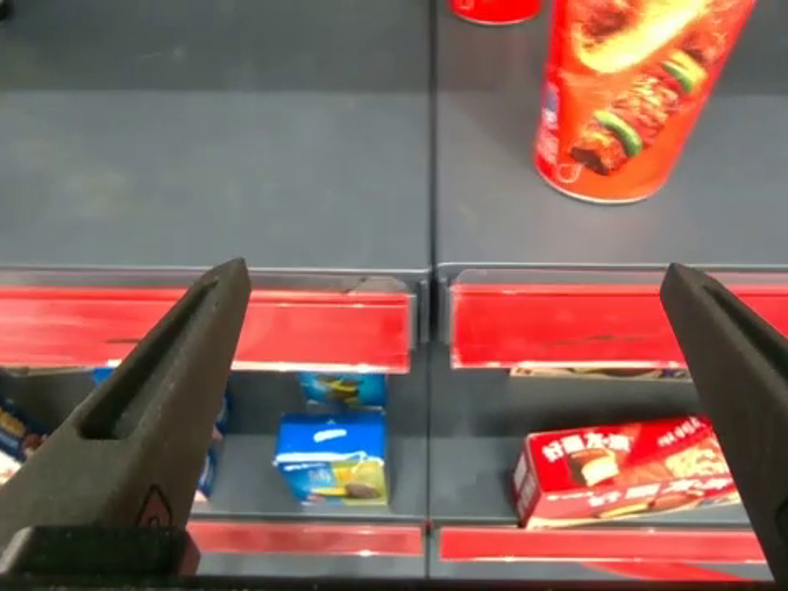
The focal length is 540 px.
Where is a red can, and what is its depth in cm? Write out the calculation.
Location: (639, 91)
Endpoints: (544, 84), (704, 104)
Apparent size = √((704 - 544)² + (104 - 84)²) = 161 px
True size ≈ 6.6 cm
Depth = focal length · true size / apparent size = 540 · 6.6 / 161 = 22.1 cm
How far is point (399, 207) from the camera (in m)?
0.26
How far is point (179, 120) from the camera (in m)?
0.31
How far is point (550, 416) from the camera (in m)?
0.65
